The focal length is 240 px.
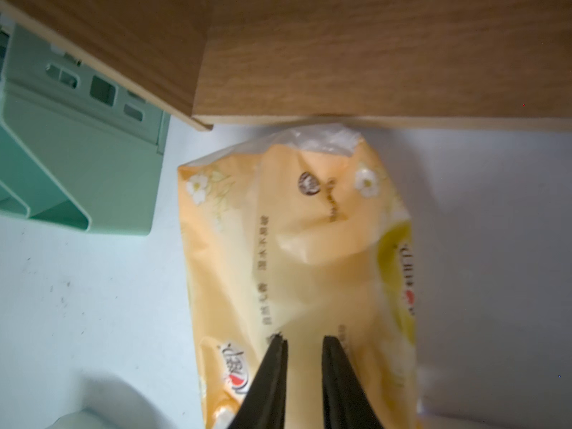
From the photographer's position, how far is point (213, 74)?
0.534ft

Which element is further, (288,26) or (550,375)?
(288,26)

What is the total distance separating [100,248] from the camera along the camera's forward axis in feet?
0.710

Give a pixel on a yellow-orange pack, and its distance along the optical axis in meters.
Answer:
[289, 241], 0.096 meters

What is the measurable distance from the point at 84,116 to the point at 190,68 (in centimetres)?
7.1

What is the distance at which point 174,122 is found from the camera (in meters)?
0.198

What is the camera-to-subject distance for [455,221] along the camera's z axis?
0.112m

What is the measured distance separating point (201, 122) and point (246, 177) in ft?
0.296

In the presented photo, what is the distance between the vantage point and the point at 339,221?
0.094 metres

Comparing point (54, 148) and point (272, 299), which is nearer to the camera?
point (272, 299)

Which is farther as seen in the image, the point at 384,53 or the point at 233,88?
the point at 233,88

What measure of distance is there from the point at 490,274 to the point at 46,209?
1.007ft

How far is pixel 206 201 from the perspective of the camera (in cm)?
11.2

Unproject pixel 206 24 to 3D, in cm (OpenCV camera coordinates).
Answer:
(-5.3, -11.9, 16.5)

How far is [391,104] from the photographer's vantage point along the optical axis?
0.378ft

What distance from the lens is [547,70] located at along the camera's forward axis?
9.2cm

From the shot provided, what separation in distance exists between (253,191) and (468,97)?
103 mm

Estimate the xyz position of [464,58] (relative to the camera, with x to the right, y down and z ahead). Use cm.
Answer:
(8.1, -6.6, 10.5)
